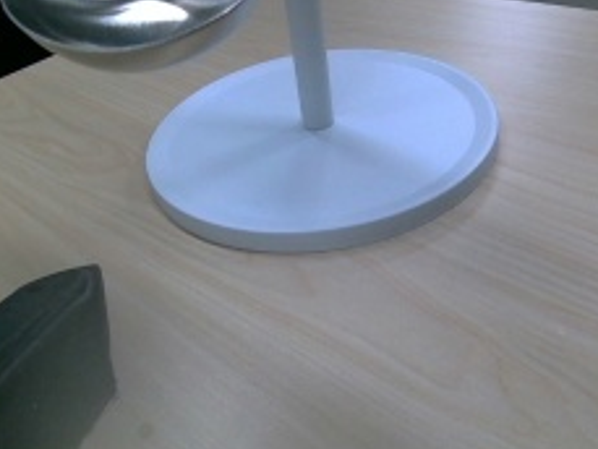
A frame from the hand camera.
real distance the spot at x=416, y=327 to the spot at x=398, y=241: 0.05 metres
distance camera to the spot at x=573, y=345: 0.21 metres
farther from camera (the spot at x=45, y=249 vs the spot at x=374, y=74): the spot at x=374, y=74
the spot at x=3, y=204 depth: 0.35 metres
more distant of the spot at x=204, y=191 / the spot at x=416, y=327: the spot at x=204, y=191
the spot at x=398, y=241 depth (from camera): 0.27 metres
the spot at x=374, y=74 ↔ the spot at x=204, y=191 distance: 0.15 metres
